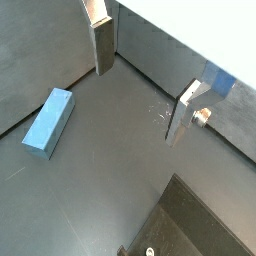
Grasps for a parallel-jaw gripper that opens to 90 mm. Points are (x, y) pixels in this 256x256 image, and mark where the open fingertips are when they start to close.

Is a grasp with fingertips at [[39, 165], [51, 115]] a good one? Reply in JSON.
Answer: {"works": false, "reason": "finger_hits_object"}

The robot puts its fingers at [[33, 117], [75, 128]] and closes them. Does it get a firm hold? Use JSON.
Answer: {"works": true}

